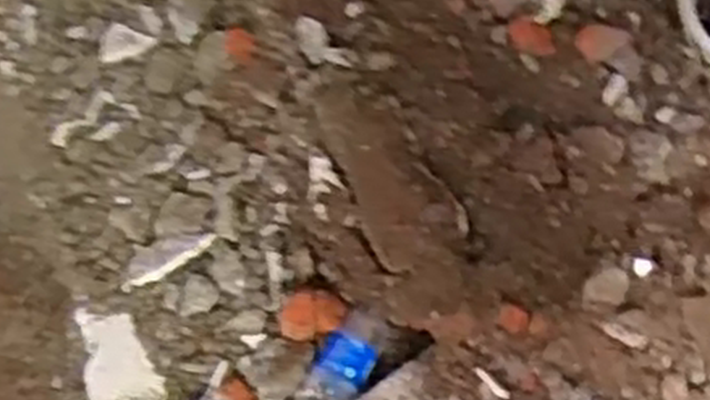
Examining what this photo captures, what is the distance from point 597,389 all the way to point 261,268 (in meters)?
0.461

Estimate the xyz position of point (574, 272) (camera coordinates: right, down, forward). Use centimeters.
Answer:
(27.9, 9.2, 141.6)

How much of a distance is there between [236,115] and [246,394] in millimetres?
402

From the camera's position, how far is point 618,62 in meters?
1.621

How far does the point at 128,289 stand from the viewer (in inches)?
59.29

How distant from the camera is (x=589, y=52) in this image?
1603 millimetres

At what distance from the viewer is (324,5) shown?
1640mm

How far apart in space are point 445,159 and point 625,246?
0.269 m

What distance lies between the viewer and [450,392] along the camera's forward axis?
135.7 centimetres

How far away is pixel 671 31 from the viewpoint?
1.704 meters

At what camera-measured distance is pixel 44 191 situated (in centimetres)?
160.2

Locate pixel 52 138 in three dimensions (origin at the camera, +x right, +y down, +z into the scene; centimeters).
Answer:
(-41.4, -8.2, 161.4)

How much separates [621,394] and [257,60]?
2.206ft

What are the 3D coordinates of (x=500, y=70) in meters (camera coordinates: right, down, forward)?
(0.198, -0.174, 1.541)

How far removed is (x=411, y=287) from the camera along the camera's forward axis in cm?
140.1

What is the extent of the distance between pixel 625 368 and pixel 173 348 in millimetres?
579

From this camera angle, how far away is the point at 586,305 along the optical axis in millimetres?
1411

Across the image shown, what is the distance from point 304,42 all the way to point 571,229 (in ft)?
1.490
